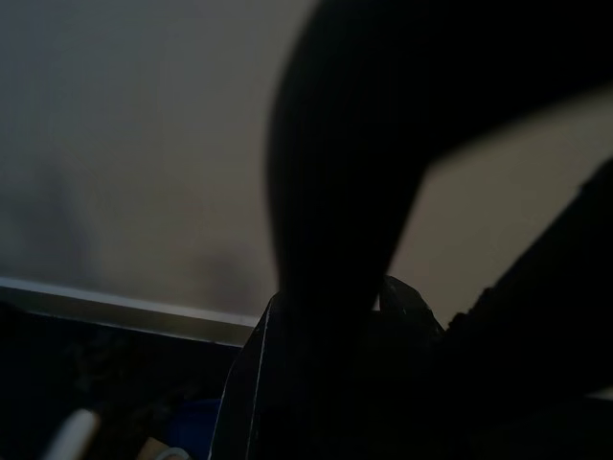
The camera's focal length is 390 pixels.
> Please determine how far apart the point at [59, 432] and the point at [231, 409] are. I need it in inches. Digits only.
27.0
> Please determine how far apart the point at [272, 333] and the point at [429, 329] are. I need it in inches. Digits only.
1.4
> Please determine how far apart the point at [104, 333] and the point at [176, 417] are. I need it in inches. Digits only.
7.6
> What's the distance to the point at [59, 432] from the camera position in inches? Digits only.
23.0
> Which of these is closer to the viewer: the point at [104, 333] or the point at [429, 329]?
point at [429, 329]
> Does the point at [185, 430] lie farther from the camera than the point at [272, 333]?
yes
